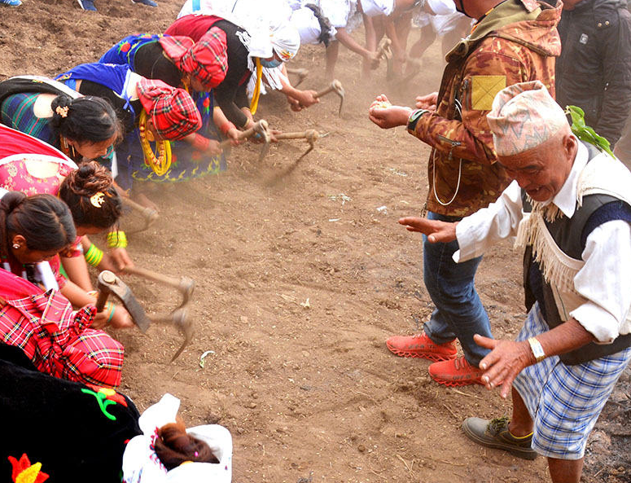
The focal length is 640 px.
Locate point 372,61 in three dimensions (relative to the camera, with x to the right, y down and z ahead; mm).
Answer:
(579, -1829, 6339)

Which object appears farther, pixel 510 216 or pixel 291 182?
pixel 291 182

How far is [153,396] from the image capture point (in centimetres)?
275

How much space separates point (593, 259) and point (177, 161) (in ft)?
10.1

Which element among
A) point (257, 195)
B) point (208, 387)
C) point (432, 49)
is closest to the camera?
point (208, 387)

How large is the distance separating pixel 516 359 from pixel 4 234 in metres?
1.65

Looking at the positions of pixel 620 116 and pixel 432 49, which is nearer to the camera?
pixel 620 116

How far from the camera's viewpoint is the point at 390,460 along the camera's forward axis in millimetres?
2657

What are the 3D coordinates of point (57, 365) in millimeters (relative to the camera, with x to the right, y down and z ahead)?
(-712, 339, 1785)

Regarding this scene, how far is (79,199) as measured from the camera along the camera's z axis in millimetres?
2330

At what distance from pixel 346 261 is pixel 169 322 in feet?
5.30

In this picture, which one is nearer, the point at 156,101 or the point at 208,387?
the point at 208,387

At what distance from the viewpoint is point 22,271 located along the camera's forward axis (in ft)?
7.42

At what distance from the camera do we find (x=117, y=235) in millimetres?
3008

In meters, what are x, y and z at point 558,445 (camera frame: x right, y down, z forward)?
(0.79, 0.66, 2.12)

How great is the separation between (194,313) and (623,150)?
4.57m

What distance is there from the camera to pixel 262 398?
9.43 feet

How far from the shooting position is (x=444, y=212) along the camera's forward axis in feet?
8.50

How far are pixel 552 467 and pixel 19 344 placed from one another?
175cm

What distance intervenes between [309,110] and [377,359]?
351 centimetres

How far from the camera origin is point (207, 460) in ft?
5.52

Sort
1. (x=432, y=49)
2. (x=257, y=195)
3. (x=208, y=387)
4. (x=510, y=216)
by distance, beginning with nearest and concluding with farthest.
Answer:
(x=510, y=216) → (x=208, y=387) → (x=257, y=195) → (x=432, y=49)

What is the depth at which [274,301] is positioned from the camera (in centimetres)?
353
